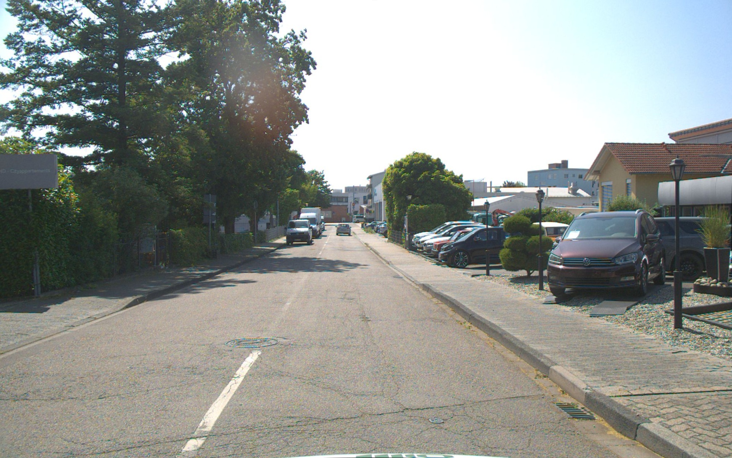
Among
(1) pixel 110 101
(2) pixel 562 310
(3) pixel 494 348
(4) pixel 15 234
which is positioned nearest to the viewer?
(3) pixel 494 348

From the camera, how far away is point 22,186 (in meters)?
13.1

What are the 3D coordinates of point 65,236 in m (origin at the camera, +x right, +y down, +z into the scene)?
(-7.10, 0.24, 14.24)

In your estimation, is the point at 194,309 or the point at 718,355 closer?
the point at 718,355

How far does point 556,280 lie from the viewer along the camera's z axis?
40.0 feet

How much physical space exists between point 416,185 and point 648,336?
113ft

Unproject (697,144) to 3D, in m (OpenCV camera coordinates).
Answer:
(26.82, -6.34, 50.74)

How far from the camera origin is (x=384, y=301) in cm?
1326

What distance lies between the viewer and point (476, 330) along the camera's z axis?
9.66 metres

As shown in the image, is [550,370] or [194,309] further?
[194,309]

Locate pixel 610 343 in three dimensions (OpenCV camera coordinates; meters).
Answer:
(3.03, 1.43, 7.84)

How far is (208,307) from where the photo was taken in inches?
470

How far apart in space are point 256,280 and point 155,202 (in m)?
4.54

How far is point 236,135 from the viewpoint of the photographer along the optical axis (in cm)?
3106

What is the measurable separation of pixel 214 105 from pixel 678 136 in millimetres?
40349

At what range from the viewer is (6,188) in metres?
13.1

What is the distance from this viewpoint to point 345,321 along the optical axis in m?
10.2

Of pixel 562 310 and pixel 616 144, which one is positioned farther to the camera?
pixel 616 144

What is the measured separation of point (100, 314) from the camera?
37.1ft

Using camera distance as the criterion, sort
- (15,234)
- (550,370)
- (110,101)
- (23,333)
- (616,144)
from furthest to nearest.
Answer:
(616,144) → (110,101) → (15,234) → (23,333) → (550,370)

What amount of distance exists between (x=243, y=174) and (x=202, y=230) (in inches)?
240

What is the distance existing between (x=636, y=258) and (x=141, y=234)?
592 inches

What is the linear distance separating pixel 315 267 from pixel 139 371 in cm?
1804
